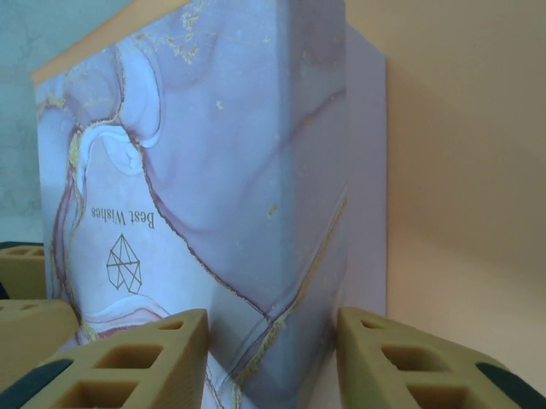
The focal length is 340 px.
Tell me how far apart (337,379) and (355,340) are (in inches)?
1.07

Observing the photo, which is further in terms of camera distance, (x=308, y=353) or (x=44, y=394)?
(x=308, y=353)

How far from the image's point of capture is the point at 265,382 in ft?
0.263

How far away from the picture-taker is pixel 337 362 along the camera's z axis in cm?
9.2

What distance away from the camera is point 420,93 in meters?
0.120

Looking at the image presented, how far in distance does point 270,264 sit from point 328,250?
0.018 metres

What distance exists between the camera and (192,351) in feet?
0.250

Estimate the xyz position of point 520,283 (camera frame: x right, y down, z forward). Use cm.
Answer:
(7.8, 2.5, 10.4)

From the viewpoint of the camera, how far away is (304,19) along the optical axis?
76mm

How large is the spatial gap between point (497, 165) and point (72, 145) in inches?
6.30

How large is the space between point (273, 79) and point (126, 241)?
7.9cm

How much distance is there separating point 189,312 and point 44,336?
88mm

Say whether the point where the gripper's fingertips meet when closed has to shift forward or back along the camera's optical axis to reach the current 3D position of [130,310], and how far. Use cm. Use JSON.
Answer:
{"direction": "forward", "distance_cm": 2.5}

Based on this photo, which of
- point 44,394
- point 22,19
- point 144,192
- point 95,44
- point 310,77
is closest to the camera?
point 44,394

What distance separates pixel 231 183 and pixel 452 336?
9.6cm

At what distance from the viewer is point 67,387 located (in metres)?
0.057

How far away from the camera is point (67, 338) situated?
141 millimetres

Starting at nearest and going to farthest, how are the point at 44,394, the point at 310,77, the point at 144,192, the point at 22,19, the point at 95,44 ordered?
the point at 44,394 < the point at 310,77 < the point at 144,192 < the point at 95,44 < the point at 22,19

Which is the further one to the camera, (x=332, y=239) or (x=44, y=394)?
(x=332, y=239)

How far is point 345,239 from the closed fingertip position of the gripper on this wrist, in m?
0.031

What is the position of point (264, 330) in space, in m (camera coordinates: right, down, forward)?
(-0.002, 0.030, 0.079)

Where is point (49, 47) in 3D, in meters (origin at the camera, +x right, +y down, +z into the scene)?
(-0.219, -0.154, 0.329)

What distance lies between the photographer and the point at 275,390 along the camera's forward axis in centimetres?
7.9

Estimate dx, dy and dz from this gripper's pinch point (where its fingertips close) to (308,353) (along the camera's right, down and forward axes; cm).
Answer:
(0.8, 0.2, -1.4)

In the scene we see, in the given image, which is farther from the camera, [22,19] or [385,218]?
[22,19]

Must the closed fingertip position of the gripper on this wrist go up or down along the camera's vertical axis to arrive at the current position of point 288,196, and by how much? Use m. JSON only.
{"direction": "up", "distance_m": 0.035}

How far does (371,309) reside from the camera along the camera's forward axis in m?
0.117
